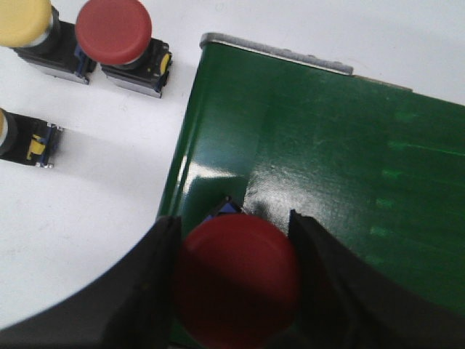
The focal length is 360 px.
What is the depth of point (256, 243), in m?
0.105
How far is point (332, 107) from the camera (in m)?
0.183
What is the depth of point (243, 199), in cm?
17.8
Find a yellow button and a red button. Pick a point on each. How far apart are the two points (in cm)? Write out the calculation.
Yellow button: at (25, 18), depth: about 18.0 cm
Red button: at (113, 28), depth: about 18.0 cm
Difference in the image plane: about 4.5 cm
Depth difference = 18.0 - 18.0 = 0.0 cm
Straight-line distance = sqrt(difference in the image plane^2 + depth difference^2) = sqrt(4.5^2 + 0.0^2) = 4.5 cm
